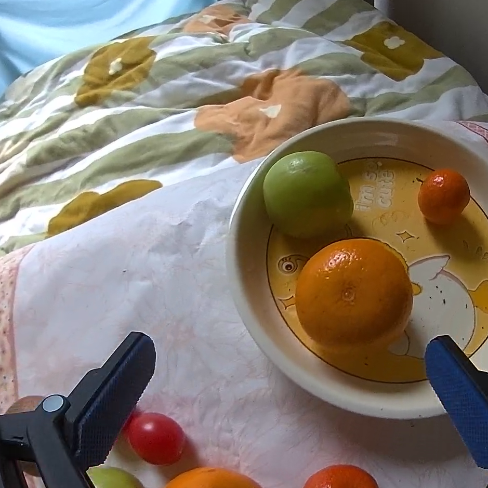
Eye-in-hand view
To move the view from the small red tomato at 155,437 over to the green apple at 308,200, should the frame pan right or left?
Right.
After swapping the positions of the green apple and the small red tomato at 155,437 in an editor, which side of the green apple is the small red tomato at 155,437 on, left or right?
Right.
